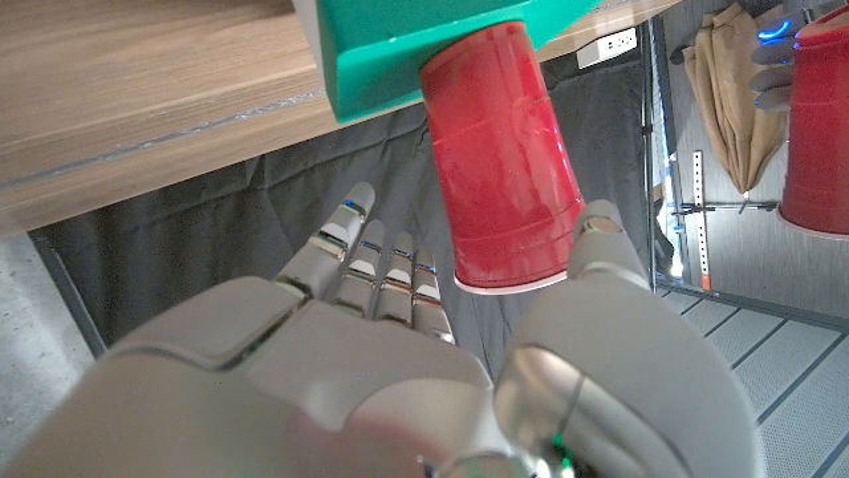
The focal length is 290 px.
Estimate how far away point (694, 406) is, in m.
0.047
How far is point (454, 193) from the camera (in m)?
0.172
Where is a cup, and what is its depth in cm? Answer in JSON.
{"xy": [511, 158], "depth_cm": 15.3}
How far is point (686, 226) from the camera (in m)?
1.958
